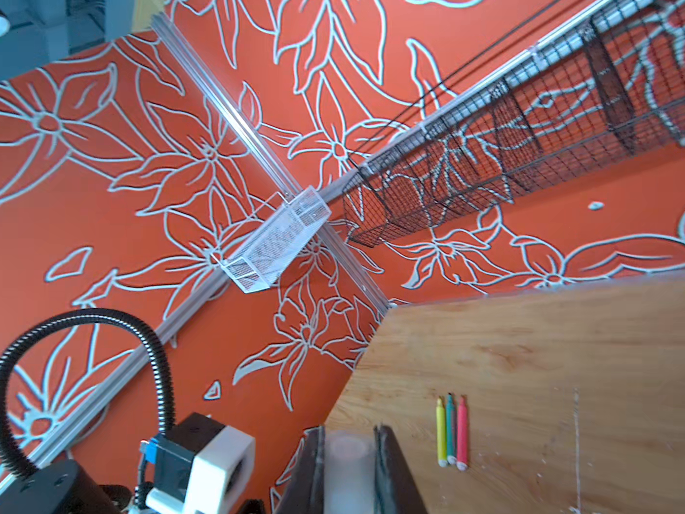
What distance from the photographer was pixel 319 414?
87.5 cm

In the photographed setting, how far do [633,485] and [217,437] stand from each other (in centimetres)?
46.0

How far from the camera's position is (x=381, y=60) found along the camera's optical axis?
22.78 inches

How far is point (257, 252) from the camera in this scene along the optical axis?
685 mm

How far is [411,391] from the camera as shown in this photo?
70.2 cm

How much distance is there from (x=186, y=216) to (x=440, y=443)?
0.691 metres

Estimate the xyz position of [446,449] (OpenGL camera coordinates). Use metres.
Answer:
(0.173, -0.298, -0.539)

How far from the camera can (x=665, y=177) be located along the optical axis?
18.12 inches

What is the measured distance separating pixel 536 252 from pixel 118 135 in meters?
0.912

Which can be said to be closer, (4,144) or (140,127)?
(4,144)

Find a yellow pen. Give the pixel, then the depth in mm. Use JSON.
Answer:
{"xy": [442, 437], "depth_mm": 556}

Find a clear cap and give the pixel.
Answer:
[349,480]

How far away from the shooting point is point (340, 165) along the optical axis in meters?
0.788

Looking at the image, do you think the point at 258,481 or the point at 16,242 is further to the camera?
the point at 258,481

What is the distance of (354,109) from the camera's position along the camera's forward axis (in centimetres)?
67.2

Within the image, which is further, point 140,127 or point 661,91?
point 140,127

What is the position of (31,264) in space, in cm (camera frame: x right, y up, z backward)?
(-55.9, -1.2, -60.5)

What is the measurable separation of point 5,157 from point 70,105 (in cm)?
15.2

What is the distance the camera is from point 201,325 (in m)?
0.748
